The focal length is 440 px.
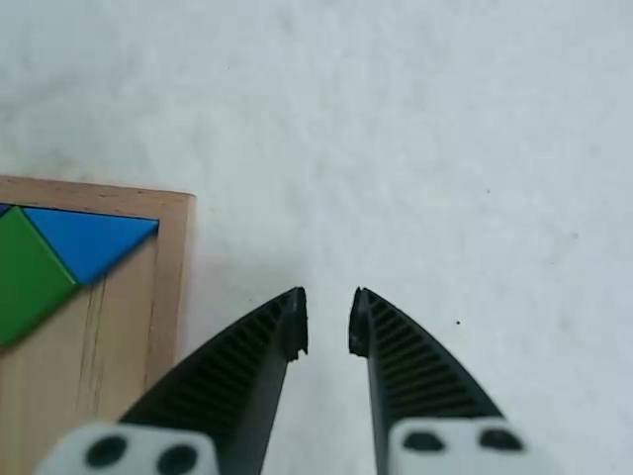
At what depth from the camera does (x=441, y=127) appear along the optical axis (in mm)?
160

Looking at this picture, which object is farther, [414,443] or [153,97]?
[153,97]

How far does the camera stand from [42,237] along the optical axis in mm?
150

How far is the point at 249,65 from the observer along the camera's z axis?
0.530 feet

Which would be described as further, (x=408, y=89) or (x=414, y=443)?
(x=408, y=89)

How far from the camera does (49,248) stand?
0.149m

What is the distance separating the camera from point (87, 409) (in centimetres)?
15.7

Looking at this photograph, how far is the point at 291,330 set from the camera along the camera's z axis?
12.1cm

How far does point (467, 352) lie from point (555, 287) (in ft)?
0.126

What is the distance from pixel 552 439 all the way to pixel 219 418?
12.7 cm

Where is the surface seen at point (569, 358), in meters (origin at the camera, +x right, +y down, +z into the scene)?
(0.084, 0.042, 0.156)

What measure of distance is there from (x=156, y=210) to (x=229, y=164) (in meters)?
0.030

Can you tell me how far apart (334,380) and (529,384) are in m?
0.068

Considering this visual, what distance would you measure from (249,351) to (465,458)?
2.08 inches

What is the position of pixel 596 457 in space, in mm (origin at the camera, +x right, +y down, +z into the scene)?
(94, 77, 155)

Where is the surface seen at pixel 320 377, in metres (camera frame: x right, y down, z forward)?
(-0.003, 0.050, 0.158)

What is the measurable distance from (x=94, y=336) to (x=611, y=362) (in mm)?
181

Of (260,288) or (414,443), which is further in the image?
(260,288)

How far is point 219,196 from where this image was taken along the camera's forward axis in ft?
0.526

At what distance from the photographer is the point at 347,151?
160 millimetres

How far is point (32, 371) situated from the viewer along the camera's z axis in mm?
158
